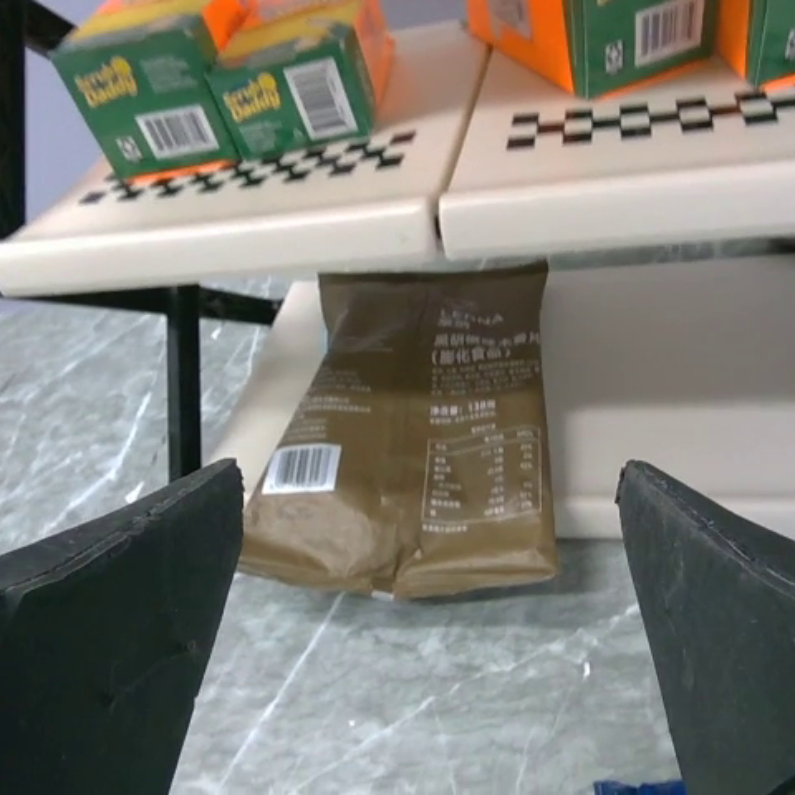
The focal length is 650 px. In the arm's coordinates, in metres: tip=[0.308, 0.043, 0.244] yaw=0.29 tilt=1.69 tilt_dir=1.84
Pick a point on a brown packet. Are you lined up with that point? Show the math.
Brown packet: pixel (418, 449)
Where the gripper would land if lowered vertically: (557, 790)
Error right in the picture ≈ -0.063 m
Error up in the picture ≈ 0.182 m
Picture right, in the arm's axes = (cos(yaw), sin(yaw)) = (cos(0.29), sin(0.29)) = (0.958, 0.286)
Picture up, in the arm's axes = (-sin(yaw), cos(yaw)) = (-0.286, 0.958)
Move = error right × picture right + error up × picture up = -0.063 × (0.958, 0.286) + 0.182 × (-0.286, 0.958) = (-0.112, 0.156) m
Goal = tip + move = (0.308, 0.043) + (-0.112, 0.156) = (0.196, 0.199) m
Length of the move = √((-0.112)² + 0.156²) = 0.192 m
Lined up (within 0.02 m)? 0.192 ≥ 0.02, so no
